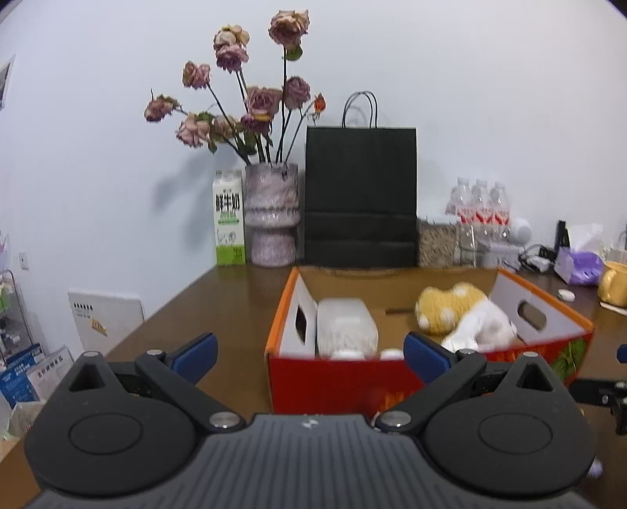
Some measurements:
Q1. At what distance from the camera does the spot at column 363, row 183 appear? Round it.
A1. about 63 cm

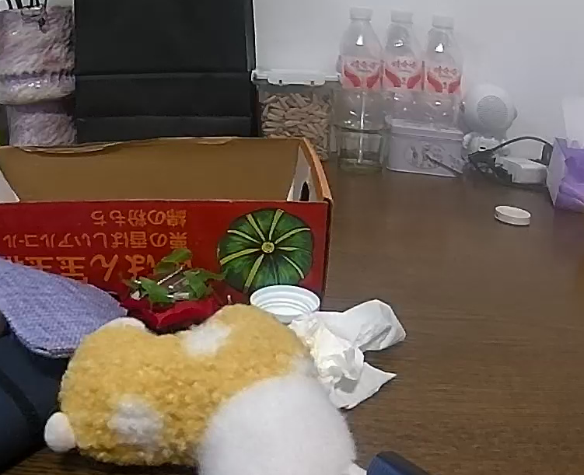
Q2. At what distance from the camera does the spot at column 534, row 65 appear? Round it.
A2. about 86 cm

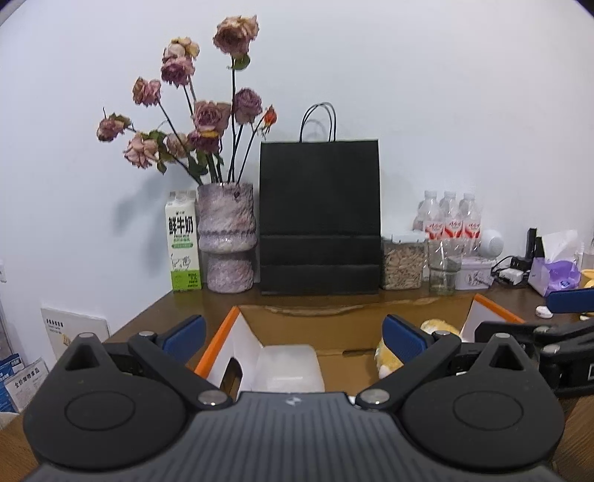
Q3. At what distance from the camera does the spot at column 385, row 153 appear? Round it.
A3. about 65 cm

